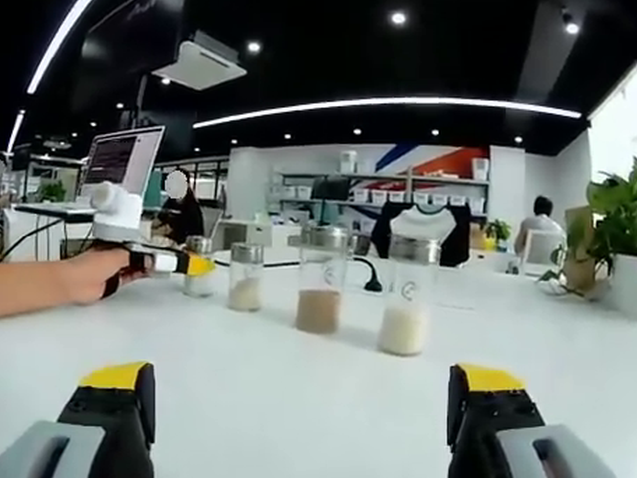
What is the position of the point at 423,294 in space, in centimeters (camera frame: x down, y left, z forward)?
(5.4, -10.4, 27.3)

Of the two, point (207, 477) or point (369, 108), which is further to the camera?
point (369, 108)

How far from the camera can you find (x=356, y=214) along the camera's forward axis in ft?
17.688

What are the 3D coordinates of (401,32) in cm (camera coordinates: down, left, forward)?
(-216.2, -91.1, 246.6)

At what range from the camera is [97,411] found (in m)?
0.058

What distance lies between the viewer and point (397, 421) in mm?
170

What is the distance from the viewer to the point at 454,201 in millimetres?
4608

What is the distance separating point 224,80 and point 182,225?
1.982m

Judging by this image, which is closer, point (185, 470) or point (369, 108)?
point (185, 470)

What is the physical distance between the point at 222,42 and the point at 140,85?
2859 millimetres

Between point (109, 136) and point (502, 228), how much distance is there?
10.785ft

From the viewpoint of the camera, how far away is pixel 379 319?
397 mm

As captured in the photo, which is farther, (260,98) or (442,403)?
(260,98)

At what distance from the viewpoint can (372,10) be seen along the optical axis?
218.2cm

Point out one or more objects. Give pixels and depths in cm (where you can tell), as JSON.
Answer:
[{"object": "plant", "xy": [634, 236]}, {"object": "bottle", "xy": [199, 284], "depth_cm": 40.4}, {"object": "monitor", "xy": [120, 162], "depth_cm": 70.6}]

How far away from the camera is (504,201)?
13.814 feet

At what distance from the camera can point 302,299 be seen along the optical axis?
13.23 inches

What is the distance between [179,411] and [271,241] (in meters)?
3.465
